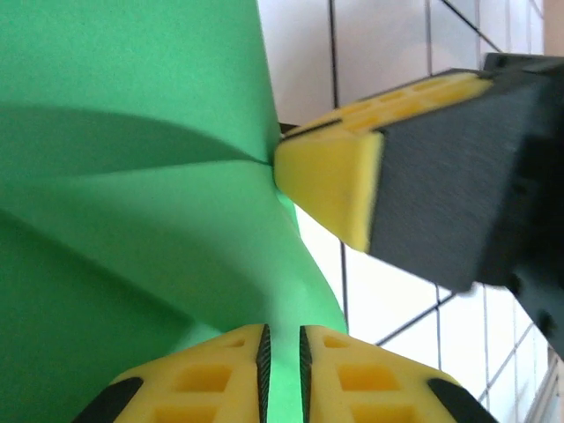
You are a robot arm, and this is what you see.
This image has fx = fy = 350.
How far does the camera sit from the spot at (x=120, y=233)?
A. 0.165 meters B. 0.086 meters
B.
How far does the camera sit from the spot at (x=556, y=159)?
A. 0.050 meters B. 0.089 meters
B.
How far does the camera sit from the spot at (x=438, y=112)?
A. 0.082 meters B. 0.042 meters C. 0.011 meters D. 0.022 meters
A.
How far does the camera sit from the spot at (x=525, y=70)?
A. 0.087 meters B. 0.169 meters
A.
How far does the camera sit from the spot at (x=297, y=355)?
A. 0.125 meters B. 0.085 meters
A.
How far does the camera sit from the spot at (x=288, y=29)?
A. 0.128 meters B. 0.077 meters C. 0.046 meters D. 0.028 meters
A.
